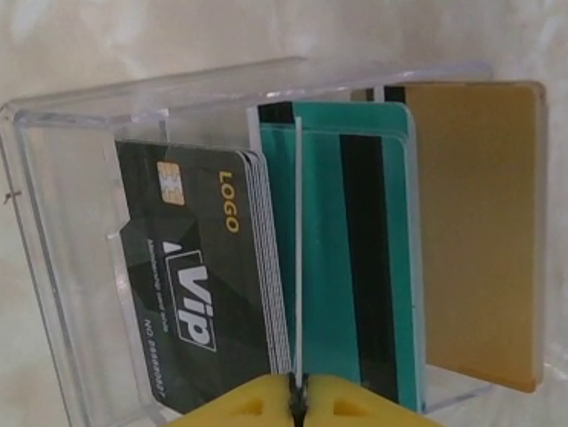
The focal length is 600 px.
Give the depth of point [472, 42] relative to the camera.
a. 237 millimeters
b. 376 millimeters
a
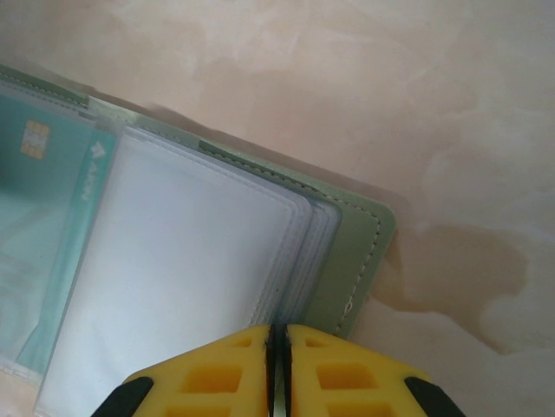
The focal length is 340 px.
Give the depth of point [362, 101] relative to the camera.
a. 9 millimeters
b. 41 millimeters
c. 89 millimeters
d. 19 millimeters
c
